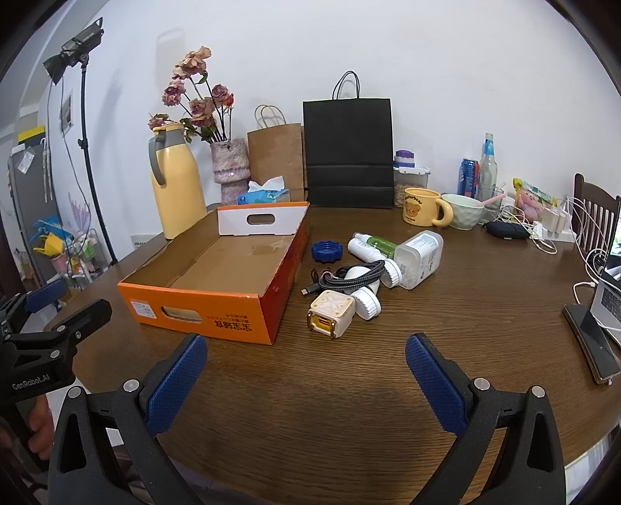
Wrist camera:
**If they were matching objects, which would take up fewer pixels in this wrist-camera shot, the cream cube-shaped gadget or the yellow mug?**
the yellow mug

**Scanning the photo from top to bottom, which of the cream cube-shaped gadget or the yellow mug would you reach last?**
the cream cube-shaped gadget

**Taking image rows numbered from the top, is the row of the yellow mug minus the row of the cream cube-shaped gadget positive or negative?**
negative

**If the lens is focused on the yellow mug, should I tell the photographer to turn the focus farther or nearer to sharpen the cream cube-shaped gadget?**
nearer

